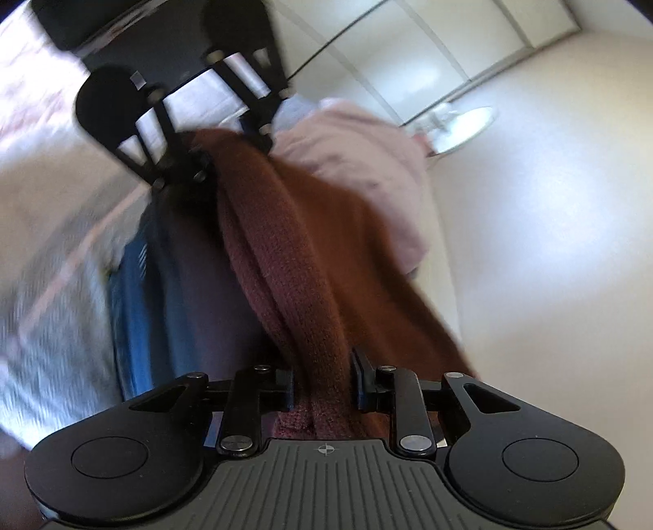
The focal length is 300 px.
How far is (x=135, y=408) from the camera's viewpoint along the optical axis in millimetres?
63

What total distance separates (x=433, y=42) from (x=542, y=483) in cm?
270.9

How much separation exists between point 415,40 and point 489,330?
2.378 m

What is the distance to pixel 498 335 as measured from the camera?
0.513 metres

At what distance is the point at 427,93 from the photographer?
206.3 centimetres

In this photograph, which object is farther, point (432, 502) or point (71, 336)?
point (71, 336)

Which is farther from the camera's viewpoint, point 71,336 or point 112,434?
point 71,336

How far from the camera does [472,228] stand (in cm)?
70.6

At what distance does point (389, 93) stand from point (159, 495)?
104.09 inches

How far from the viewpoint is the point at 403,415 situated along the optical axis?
2.73 inches

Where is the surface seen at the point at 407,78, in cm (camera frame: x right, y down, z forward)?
(61.7, -164.0, 200.3)

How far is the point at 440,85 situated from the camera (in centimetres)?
200.4

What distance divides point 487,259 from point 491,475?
0.673 m

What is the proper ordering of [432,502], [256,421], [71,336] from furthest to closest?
[71,336] > [256,421] > [432,502]

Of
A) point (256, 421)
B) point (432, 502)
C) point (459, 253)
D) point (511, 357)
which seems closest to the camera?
point (432, 502)

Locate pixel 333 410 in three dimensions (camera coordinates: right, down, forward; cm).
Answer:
(0.1, 4.8, 10.5)

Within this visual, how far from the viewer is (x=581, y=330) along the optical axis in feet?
1.280

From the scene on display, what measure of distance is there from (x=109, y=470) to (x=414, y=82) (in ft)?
8.775

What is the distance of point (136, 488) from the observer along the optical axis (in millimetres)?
37

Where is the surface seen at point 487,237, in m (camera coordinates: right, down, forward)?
(0.375, -0.105, 0.657)

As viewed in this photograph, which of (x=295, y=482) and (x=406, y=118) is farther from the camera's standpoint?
(x=406, y=118)

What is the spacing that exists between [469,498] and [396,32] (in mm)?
2671

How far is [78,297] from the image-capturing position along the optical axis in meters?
0.262
